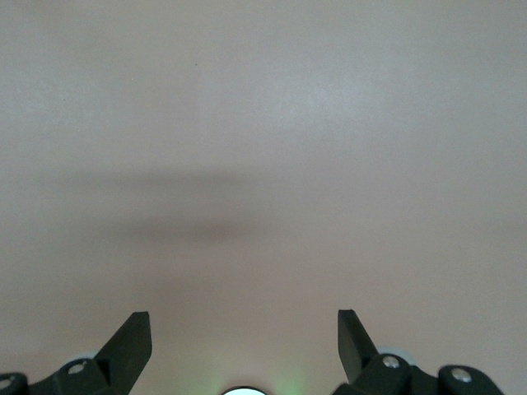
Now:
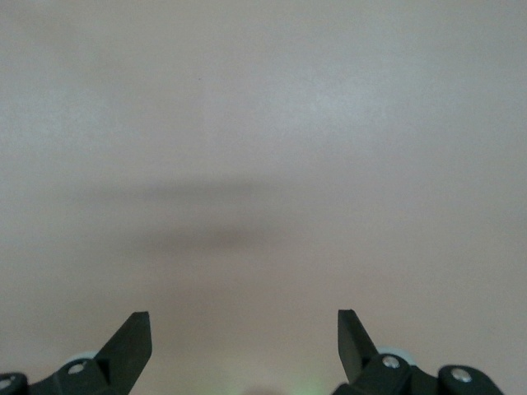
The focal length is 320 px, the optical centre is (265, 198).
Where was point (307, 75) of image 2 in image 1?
[306, 67]
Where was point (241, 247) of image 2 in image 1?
[231, 237]
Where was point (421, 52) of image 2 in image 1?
[419, 51]
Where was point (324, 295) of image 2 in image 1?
[312, 287]
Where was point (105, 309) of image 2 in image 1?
[89, 296]
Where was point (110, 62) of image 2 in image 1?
[103, 41]
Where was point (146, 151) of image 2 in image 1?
[137, 136]
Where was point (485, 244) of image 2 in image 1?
[469, 243]
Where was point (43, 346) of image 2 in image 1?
[21, 332]
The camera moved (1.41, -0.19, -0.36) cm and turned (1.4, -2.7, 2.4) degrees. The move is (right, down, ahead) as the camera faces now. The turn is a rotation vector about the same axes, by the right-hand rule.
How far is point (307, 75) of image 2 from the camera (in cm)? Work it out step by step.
Match in image 1: (306, 67)
Lens distortion: small
Corrected for the turn = (306, 67) rotated by (-1.4, 2.7, -2.4) degrees = (316, 73)
Parallax in x = 316 − 307 = 9 px, too small to triangulate
Depth by eye ≈ 56.3 cm
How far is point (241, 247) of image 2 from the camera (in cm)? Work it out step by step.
Match in image 1: (231, 237)
Lens distortion: small
Corrected for the turn = (231, 237) rotated by (-1.4, 2.7, -2.4) degrees = (248, 246)
Parallax in x = 248 − 241 = 7 px, too small to triangulate
Depth by eye ≈ 62.8 cm
